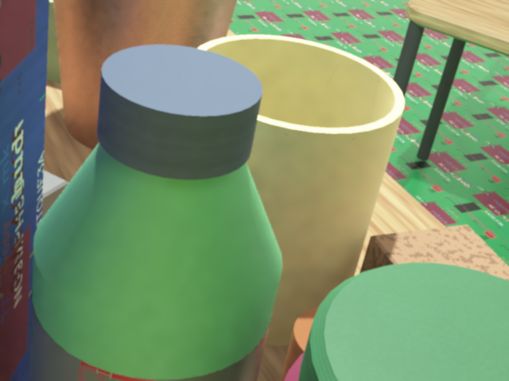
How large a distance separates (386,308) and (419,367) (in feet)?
0.049

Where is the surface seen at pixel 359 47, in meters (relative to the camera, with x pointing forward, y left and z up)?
(2.452, -0.314, 0.431)

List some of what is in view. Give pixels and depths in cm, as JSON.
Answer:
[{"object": "bottle", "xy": [159, 232], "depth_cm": 14.9}]

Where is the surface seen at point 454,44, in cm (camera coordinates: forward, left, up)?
(175.7, -43.0, 31.4)

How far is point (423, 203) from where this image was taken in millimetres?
1737

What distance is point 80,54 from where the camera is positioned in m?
0.346

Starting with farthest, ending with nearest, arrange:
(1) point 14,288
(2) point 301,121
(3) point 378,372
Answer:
(2) point 301,121, (1) point 14,288, (3) point 378,372

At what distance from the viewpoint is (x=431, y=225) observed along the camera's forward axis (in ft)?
1.205

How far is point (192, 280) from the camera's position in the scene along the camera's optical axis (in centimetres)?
15.1

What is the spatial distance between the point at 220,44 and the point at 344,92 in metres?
0.049

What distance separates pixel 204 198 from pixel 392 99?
0.450 ft

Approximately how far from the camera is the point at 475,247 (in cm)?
28.2

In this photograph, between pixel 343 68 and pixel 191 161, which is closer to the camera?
pixel 191 161

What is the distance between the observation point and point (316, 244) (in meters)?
0.262

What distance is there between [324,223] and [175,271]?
0.114 meters

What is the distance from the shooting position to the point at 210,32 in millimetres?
347

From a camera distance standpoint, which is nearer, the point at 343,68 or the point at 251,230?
the point at 251,230

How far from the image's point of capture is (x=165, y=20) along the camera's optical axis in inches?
12.97
